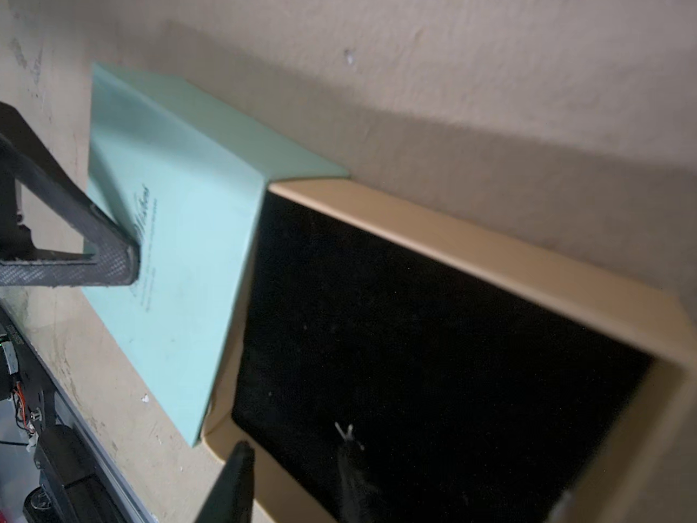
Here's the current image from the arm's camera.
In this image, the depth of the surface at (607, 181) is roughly 8.0 cm.
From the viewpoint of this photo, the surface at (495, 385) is 7.6 cm away.
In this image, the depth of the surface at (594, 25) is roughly 7.6 cm.
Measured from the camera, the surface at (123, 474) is 24.5 cm away.
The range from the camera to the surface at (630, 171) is 7.8 cm.
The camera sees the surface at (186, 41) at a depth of 13.7 cm.
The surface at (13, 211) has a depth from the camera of 12.7 cm.
